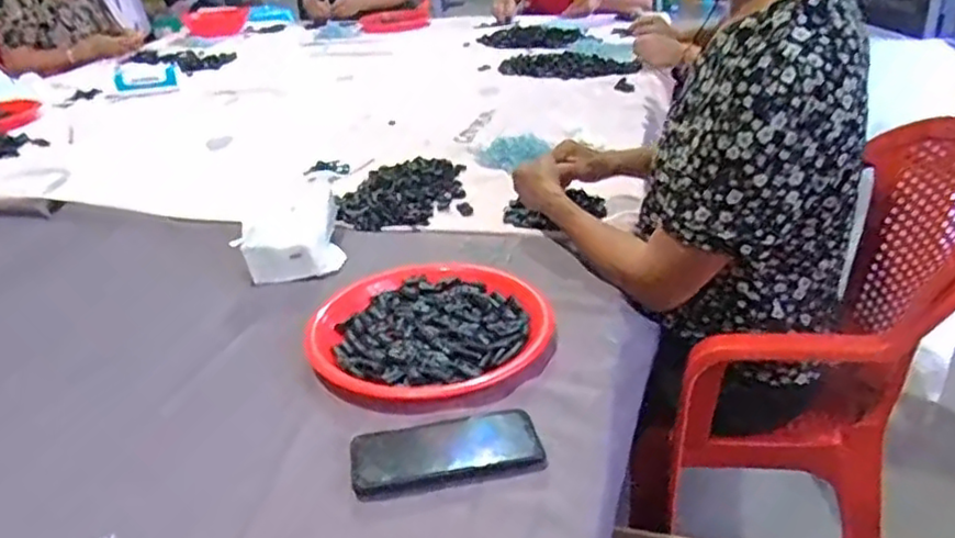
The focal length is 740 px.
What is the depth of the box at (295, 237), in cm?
99.7
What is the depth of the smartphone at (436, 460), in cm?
63.7
